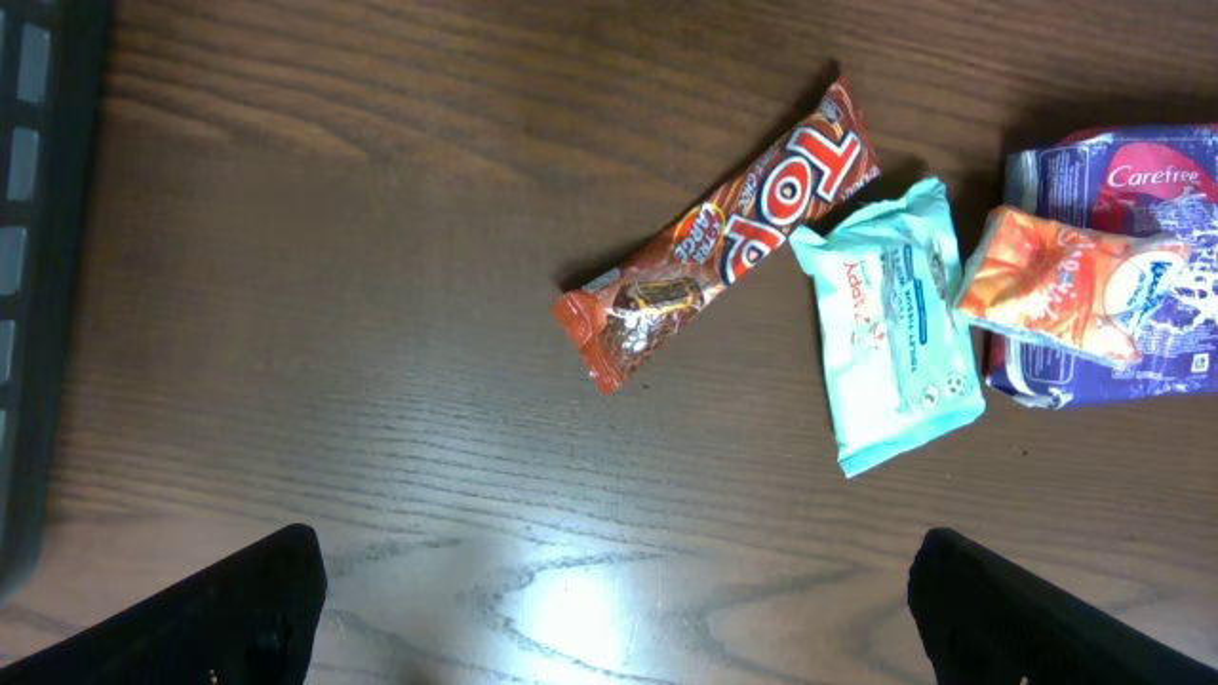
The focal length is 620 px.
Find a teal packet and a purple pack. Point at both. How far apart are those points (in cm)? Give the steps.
Teal packet: at (882, 267), depth ≈ 27.9 cm
Purple pack: at (1123, 179), depth ≈ 26.2 cm
Offset across the image ≈ 10.3 cm
Depth offset = 27.9 − 26.2 = 1.7 cm
Straight-line distance = √(offset across the image² + depth offset²) = √(10.3² + 1.7²) = 10.4 cm
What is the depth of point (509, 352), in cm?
30.4
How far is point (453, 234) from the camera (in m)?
0.29
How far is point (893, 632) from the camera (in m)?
0.35
